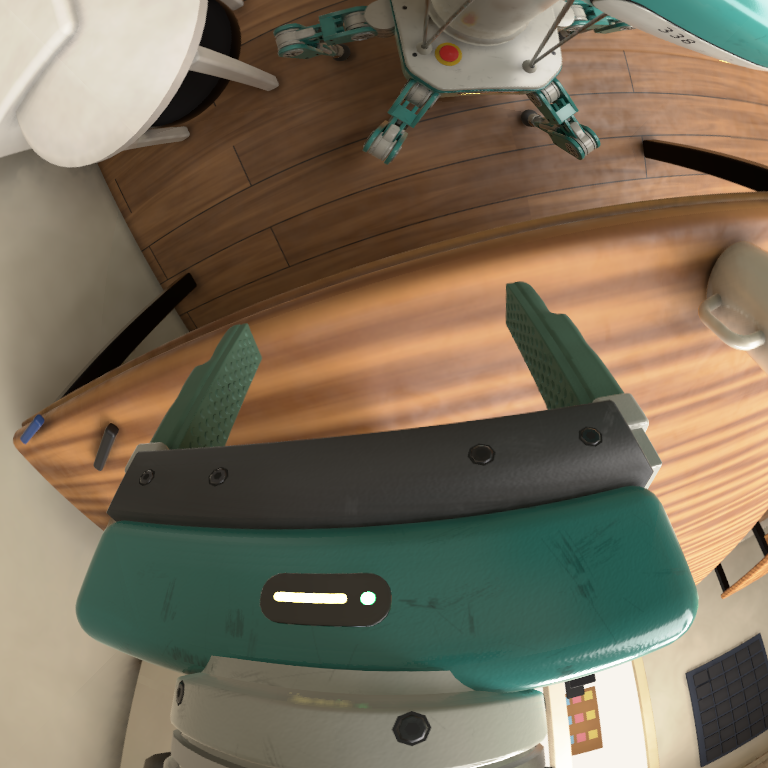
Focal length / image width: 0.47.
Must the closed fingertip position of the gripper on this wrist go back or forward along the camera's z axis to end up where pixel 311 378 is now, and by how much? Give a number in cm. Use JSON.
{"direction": "forward", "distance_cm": 14.5}

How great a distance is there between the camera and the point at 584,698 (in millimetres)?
2740

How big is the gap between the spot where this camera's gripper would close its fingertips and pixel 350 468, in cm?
9.7

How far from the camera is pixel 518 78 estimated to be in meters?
0.449

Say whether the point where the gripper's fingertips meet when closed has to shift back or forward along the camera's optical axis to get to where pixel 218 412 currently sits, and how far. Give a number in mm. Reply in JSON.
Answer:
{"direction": "back", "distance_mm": 31}

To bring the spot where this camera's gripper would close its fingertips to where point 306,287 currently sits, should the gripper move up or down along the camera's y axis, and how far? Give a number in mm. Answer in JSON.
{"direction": "up", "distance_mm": 55}

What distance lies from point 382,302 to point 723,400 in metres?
0.418

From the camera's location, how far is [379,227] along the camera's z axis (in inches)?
35.81

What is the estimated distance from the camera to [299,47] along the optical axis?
1.466 ft

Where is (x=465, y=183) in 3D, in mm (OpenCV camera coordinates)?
(211, -519, 824)

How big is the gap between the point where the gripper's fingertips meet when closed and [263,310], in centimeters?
19.2

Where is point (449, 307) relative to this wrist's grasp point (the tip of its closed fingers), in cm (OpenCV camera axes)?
(5.0, -2.8, 10.2)

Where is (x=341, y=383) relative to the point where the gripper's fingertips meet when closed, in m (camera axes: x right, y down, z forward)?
(-0.032, 0.026, 0.148)

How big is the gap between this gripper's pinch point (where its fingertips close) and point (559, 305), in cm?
16.9

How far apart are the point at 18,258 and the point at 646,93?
5.444 ft

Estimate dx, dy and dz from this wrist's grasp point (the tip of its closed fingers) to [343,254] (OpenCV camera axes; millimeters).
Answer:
(-109, -333, 809)

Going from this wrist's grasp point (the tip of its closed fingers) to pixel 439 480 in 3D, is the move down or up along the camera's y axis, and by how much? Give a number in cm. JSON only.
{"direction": "down", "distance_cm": 4.2}

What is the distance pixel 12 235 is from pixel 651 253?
1.129 m

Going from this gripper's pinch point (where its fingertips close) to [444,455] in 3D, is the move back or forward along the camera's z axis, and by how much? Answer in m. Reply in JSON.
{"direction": "back", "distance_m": 0.089}

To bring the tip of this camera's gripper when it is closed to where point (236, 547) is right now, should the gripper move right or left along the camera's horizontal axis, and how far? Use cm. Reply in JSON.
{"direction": "left", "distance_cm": 2.0}
